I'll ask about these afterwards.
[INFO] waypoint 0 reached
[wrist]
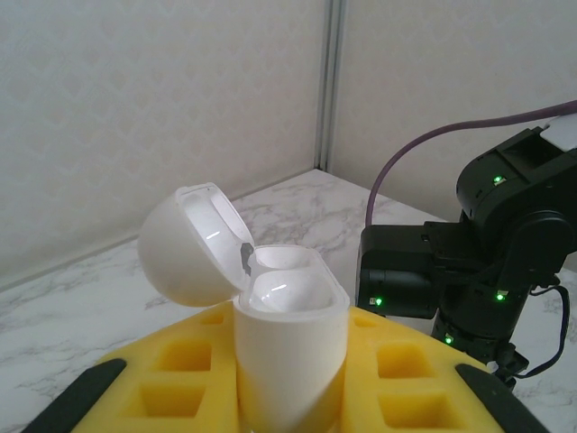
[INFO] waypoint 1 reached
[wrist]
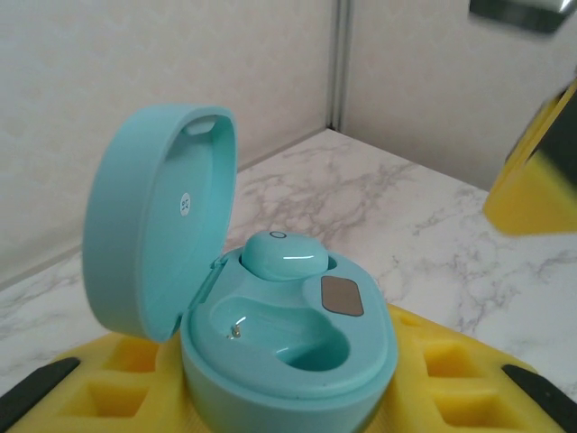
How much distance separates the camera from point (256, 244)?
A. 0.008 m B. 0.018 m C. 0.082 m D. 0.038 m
C
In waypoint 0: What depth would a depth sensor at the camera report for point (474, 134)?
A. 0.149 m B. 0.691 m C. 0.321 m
B
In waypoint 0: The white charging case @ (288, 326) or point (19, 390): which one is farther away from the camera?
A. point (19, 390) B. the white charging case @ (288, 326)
A
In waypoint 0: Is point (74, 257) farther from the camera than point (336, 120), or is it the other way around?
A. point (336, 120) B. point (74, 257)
A
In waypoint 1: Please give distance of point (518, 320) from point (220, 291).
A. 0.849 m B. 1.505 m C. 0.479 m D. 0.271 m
C
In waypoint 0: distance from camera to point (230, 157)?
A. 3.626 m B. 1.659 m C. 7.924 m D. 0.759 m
D
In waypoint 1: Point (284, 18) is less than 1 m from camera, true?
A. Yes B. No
A
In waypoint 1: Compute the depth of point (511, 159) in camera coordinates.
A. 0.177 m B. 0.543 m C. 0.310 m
A
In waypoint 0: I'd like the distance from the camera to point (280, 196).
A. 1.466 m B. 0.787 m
B
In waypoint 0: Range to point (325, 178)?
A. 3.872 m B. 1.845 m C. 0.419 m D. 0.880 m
D
